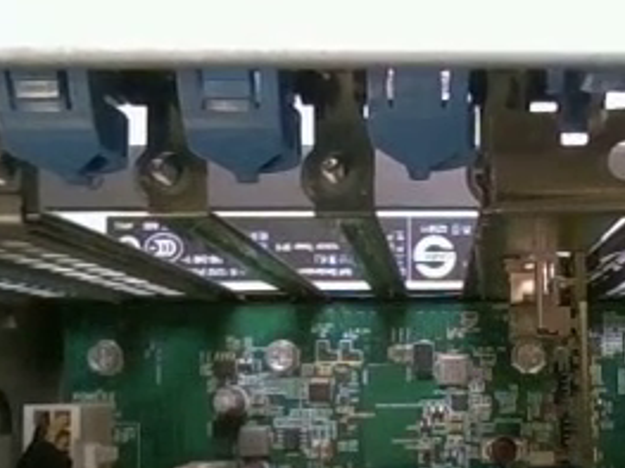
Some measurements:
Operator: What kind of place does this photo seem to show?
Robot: Inside electronic equipment
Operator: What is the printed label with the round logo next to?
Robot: It is next to the edge of the circuit board, below the row of plastic clips.
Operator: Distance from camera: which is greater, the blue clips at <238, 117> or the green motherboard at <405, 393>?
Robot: The green motherboard
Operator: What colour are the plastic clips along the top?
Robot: Blue
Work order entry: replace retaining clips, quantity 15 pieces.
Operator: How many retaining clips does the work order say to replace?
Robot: The work order says to replace 15 pieces.
